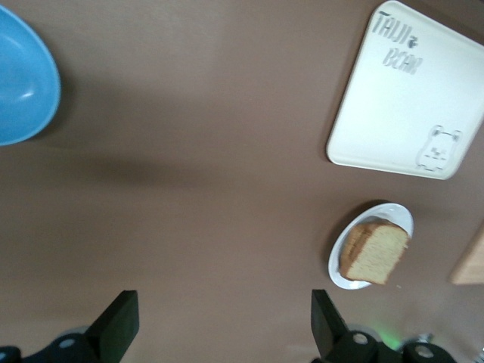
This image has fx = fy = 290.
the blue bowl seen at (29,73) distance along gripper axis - 0.156m
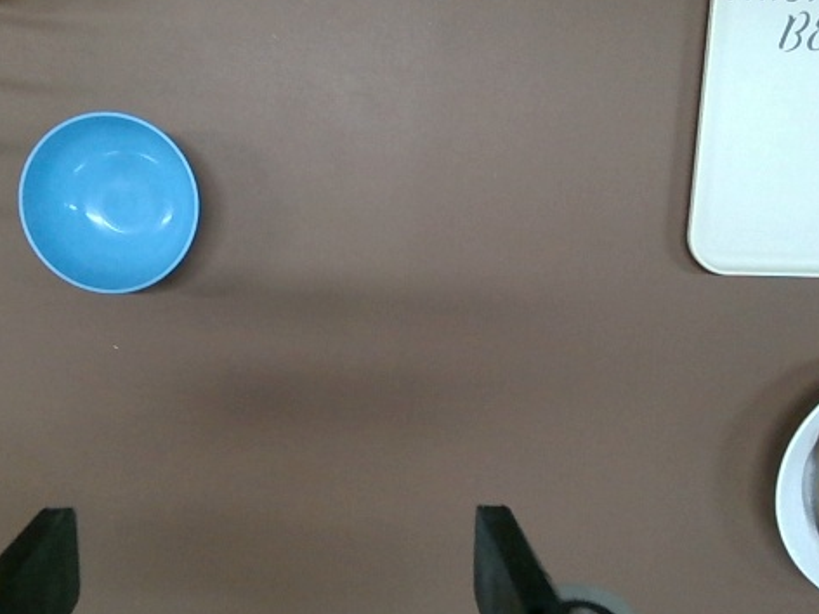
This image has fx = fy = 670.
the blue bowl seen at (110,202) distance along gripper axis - 0.381m
